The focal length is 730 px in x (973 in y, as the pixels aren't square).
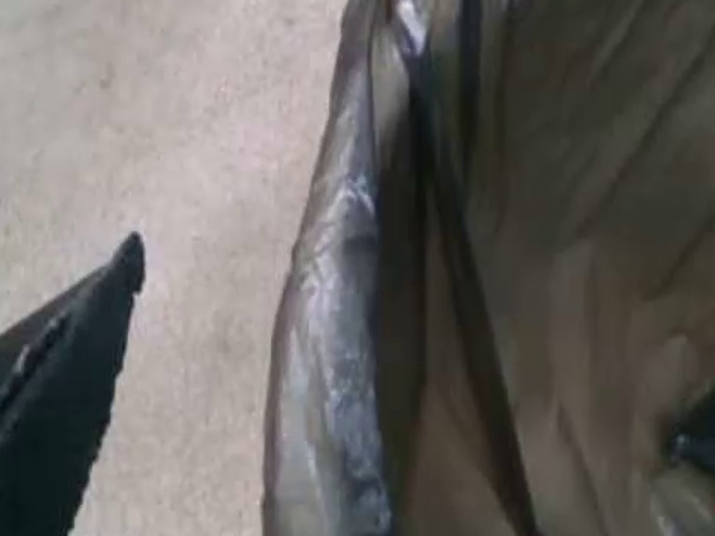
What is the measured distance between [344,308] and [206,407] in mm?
286

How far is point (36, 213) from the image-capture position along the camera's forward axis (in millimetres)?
455

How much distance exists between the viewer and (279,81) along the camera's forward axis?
19.74 inches

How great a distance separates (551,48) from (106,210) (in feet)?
1.080

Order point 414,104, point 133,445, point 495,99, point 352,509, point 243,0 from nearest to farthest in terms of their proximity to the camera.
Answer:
1. point 352,509
2. point 414,104
3. point 495,99
4. point 133,445
5. point 243,0

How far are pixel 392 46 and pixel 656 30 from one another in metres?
0.095

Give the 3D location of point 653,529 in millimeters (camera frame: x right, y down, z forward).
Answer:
(138, 92, 342)

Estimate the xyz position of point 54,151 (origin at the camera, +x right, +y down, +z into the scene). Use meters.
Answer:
(-0.195, -0.056, 0.475)

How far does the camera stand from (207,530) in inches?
14.85

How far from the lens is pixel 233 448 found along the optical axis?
1.293 ft

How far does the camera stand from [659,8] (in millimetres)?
205

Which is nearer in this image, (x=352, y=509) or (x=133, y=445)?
(x=352, y=509)

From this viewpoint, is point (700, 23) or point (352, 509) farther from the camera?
point (700, 23)

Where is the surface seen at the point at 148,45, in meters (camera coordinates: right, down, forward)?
(-0.146, -0.116, 0.512)

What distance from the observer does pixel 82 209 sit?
45.6cm

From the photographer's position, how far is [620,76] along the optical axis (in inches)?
8.70

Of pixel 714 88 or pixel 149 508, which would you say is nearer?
pixel 714 88

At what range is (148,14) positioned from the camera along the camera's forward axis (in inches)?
20.66

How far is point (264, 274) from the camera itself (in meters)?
0.438

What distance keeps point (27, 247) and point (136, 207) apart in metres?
0.065

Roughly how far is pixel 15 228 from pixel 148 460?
5.84 inches

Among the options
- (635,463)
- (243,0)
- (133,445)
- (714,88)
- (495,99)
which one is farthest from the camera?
(243,0)

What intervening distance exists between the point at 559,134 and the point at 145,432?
26.2 centimetres
